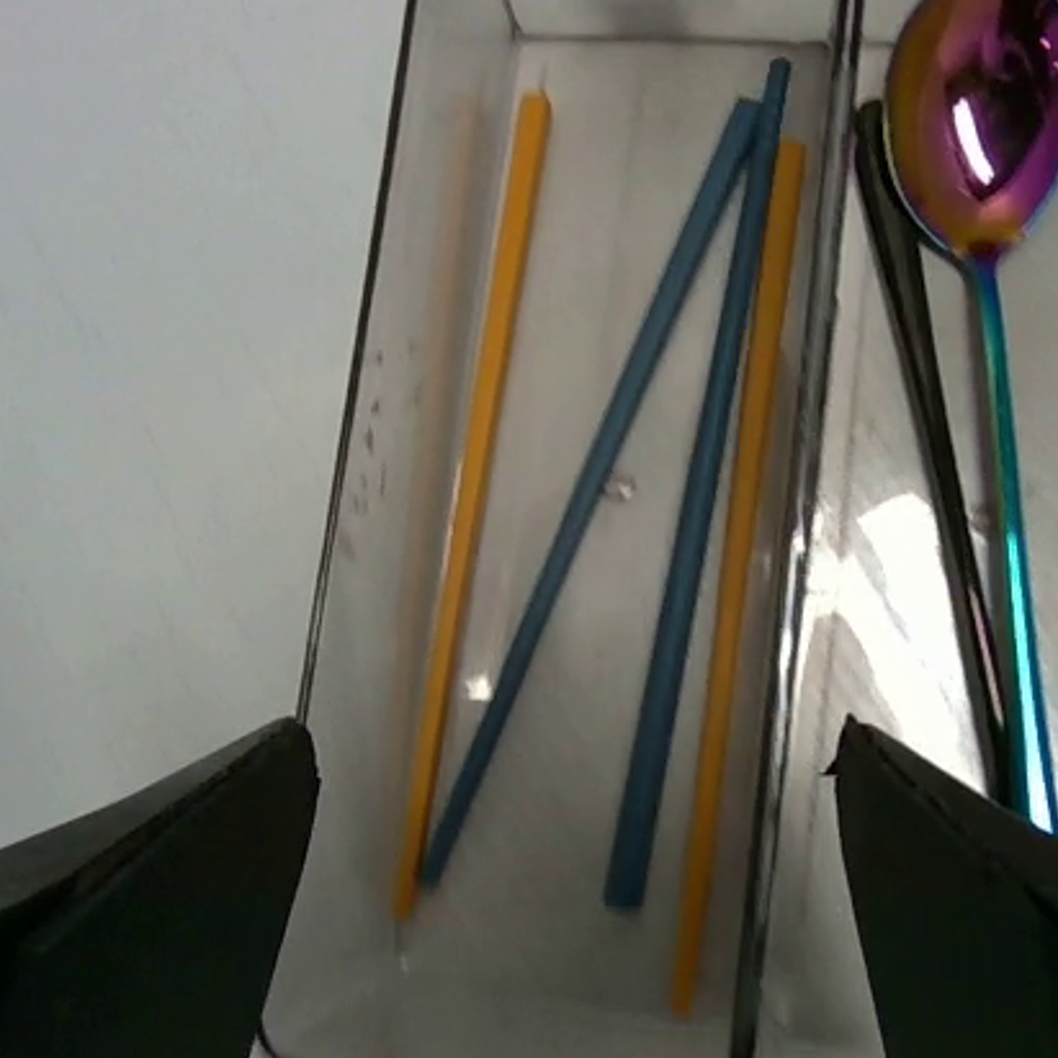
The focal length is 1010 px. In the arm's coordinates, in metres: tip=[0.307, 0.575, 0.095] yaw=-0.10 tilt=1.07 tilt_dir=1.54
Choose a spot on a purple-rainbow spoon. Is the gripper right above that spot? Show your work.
Purple-rainbow spoon: at (982, 117)
Where the gripper would land: (628, 767)
Offset right in the image: about 0.074 m
Offset up in the image: about 0.127 m
Image right, in the arm's axes = (cos(yaw), sin(yaw)) = (cos(-0.10), sin(-0.10)) = (0.995, -0.100)
Image up, in the arm's axes = (-sin(yaw), cos(yaw)) = (0.100, 0.995)
Move = offset right * image right + offset up * image up = 0.074 * (0.995, -0.100) + 0.127 * (0.100, 0.995) = (0.086, 0.119) m
Target = tip + move = (0.307, 0.575) + (0.086, 0.119) = (0.393, 0.694) m
Length of the move = sqrt(0.086^2 + 0.119^2) = 0.147 m
Lined up (within 0.02 m)? 0.147 >= 0.02, so no
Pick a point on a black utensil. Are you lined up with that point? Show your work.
Black utensil: at (930, 438)
Where the gripper would land: (628, 767)
Offset right in the image: about 0.064 m
Offset up in the image: about 0.069 m
Image right, in the arm's axes = (cos(yaw), sin(yaw)) = (cos(-0.10), sin(-0.10)) = (0.995, -0.100)
Image up, in the arm's axes = (-sin(yaw), cos(yaw)) = (0.100, 0.995)
Move = offset right * image right + offset up * image up = 0.064 * (0.995, -0.100) + 0.069 * (0.100, 0.995) = (0.071, 0.062) m
Target = tip + move = (0.307, 0.575) + (0.071, 0.062) = (0.378, 0.637) m
Length of the move = sqrt(0.071^2 + 0.062^2) = 0.094 m
Lined up (within 0.02 m)? 0.094 >= 0.02, so no
